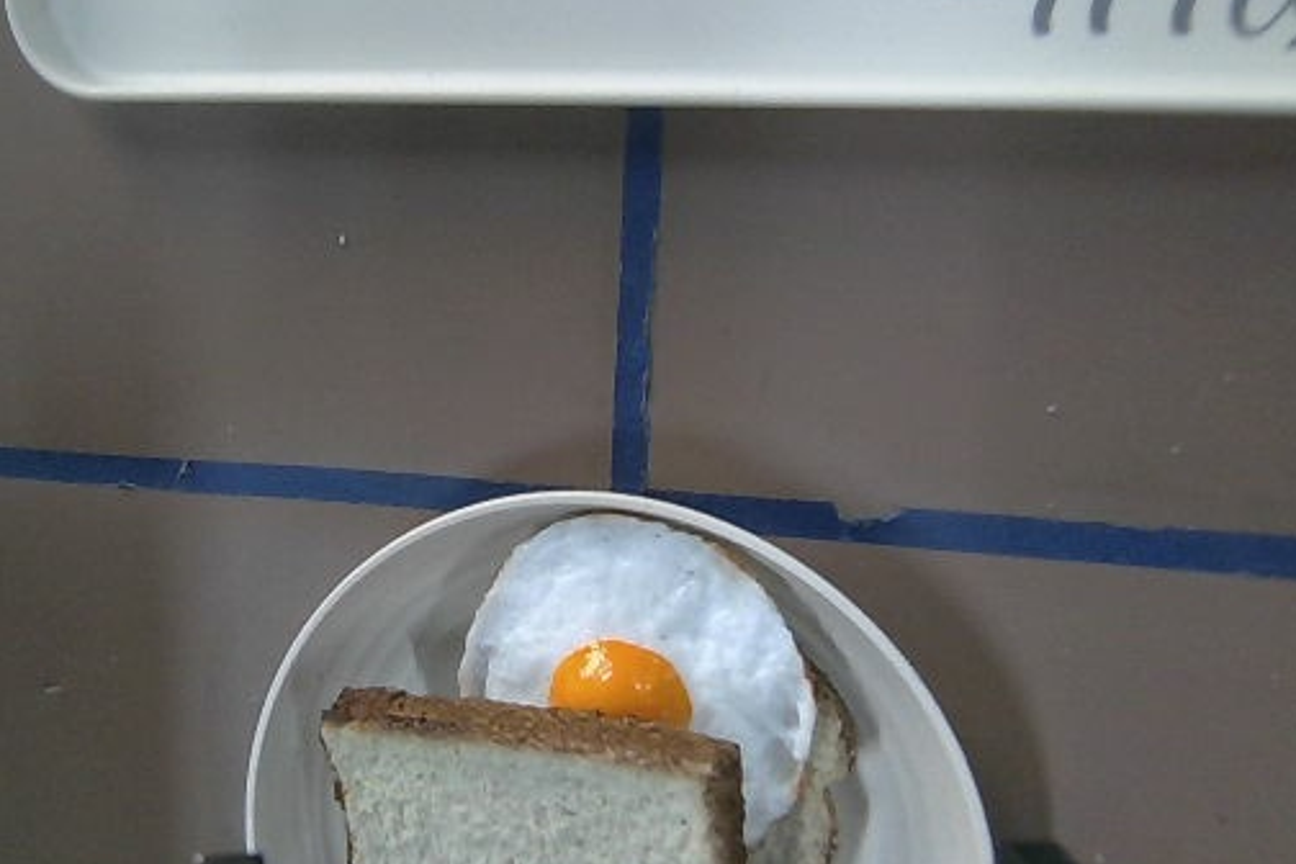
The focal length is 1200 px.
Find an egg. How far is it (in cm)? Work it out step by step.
Pixel: (623, 615)
Edge pixels: (500, 572), (808, 734)
Span in pixels = √((808 − 500)² + (734 − 572)²) = 348 px
True span ≈ 8.6 cm
Depth = focal length × true span ÷ span in pixels = 1200 × 8.6 ÷ 348 = 29.7 cm
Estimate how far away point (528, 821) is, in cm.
29.4
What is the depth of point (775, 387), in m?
0.31
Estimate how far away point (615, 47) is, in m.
0.31
